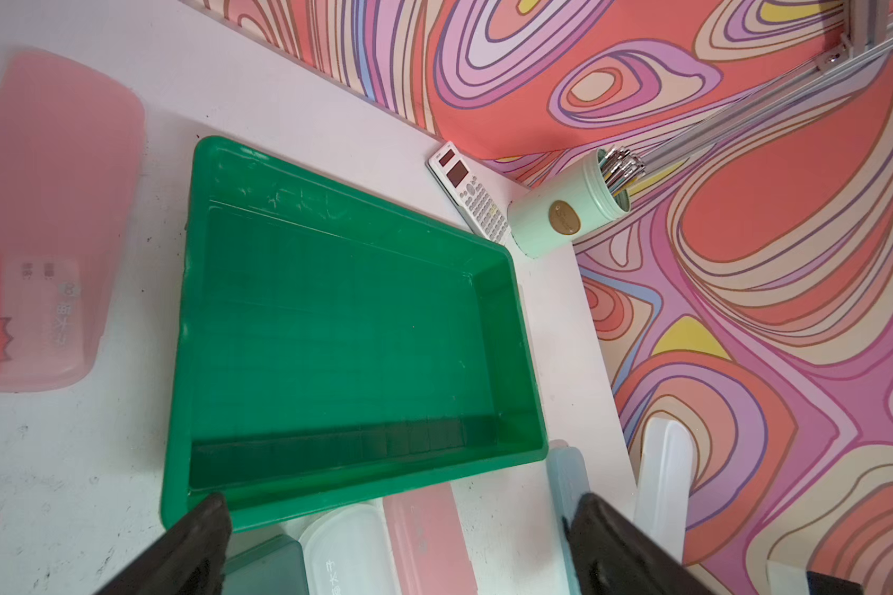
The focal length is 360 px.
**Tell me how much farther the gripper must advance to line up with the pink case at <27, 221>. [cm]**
16 cm

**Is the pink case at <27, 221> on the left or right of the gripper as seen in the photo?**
Left

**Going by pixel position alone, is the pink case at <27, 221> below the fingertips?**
No

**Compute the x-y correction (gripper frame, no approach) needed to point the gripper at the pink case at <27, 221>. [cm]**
Left 23 cm / up 4 cm

